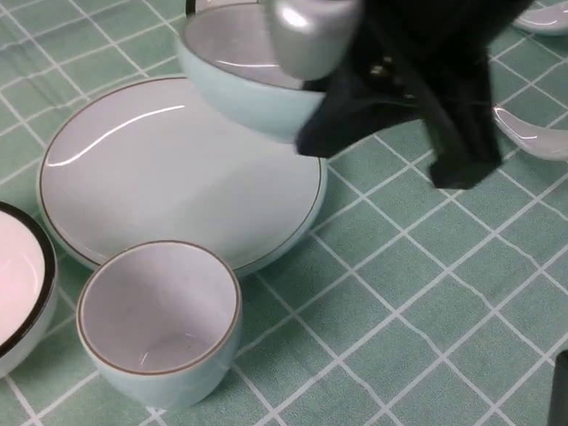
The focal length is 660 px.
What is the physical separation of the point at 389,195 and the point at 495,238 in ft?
0.256

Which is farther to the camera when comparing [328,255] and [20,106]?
[20,106]

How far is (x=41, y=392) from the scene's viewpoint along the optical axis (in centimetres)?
36.4

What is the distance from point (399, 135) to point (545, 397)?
21.7 cm

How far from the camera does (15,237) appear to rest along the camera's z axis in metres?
0.367

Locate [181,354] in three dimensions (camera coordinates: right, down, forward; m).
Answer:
(-0.056, 0.078, 0.368)

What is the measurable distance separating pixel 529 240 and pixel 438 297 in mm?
82

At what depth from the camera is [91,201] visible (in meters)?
0.430

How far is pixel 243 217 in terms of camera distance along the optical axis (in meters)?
0.428

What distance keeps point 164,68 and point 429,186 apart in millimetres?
225

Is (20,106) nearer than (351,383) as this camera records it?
No

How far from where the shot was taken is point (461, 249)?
1.398 ft

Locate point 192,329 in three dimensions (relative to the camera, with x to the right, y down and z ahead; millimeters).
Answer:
(-50, 65, 372)

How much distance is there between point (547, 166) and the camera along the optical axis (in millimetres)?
474

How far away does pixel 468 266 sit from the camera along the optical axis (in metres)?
0.417

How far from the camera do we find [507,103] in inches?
20.36

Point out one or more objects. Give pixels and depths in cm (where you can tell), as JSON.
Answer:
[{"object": "pale blue-green bowl", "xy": [239, 84]}, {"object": "pale blue-green plate", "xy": [159, 172], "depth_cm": 45.5}, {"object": "small cup", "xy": [159, 319], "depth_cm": 37.1}]

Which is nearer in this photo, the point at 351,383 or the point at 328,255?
the point at 351,383
